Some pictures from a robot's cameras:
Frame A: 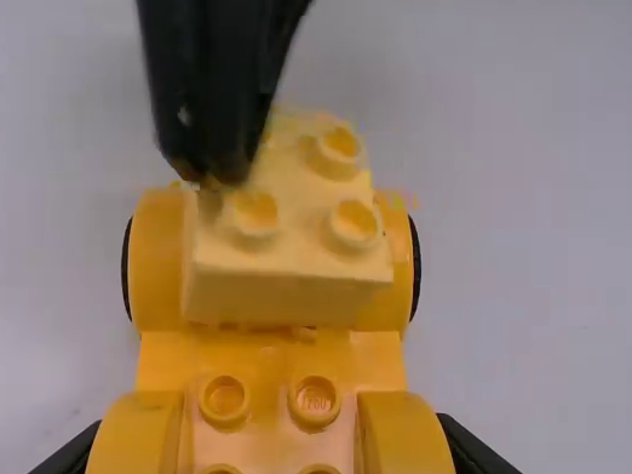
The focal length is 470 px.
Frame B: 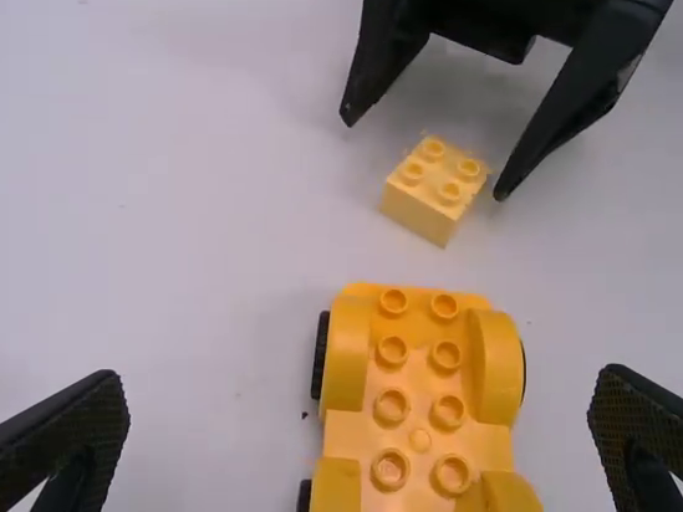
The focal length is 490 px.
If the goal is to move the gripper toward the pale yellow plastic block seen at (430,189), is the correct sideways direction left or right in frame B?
right
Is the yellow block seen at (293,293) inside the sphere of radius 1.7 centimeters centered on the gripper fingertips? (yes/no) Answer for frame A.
no
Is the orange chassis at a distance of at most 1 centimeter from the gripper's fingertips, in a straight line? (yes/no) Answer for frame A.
no
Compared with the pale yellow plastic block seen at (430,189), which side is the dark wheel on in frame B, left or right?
left
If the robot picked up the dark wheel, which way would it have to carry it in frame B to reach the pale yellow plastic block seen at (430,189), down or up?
up
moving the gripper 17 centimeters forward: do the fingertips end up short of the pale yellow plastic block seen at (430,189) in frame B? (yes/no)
no
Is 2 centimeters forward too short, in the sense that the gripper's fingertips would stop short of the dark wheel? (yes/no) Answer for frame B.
yes
